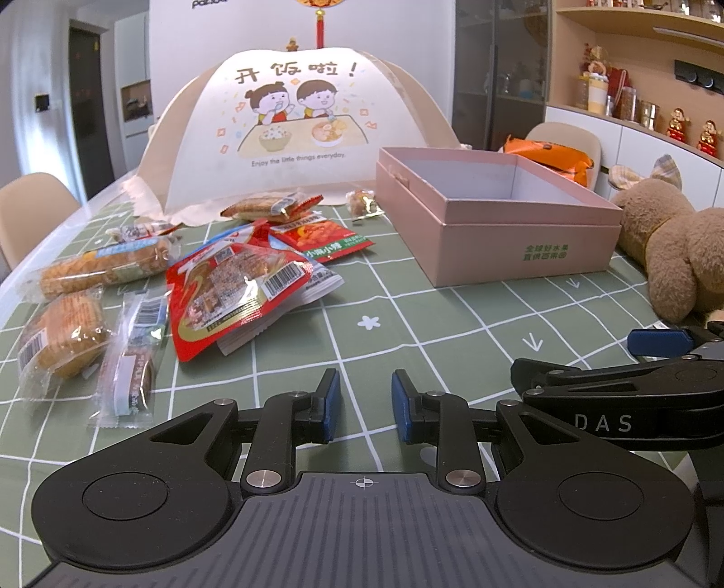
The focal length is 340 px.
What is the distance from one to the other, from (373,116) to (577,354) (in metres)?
0.389

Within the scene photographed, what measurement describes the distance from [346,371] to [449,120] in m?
2.164

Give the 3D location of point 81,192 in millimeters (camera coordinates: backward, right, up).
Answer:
(-2210, -2610, 985)

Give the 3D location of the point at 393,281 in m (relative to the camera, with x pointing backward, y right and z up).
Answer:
(-0.259, 0.023, 0.013)

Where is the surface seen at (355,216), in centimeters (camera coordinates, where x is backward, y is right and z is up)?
(-36.4, -0.8, 9.0)

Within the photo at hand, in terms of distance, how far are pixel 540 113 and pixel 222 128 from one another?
1424mm

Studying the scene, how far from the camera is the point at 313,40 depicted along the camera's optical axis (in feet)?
4.884

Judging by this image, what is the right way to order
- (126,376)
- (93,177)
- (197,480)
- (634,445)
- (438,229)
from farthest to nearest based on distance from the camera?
(93,177)
(438,229)
(126,376)
(634,445)
(197,480)

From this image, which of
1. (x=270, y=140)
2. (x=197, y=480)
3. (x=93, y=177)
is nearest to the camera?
(x=197, y=480)

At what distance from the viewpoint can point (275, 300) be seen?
7.65 inches

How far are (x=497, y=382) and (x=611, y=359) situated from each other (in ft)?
0.308

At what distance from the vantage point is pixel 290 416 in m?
0.086

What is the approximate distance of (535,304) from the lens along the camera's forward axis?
0.234 metres

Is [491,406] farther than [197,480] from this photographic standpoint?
Yes

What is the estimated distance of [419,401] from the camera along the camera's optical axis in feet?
0.347

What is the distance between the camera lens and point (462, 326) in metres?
0.215

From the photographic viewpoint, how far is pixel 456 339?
0.672 ft

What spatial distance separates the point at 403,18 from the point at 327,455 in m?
2.226

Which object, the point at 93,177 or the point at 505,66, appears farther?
the point at 93,177

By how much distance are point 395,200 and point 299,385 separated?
0.720 feet

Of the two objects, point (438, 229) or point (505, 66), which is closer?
point (438, 229)

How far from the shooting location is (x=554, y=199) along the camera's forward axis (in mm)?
350

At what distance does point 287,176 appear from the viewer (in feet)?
1.310
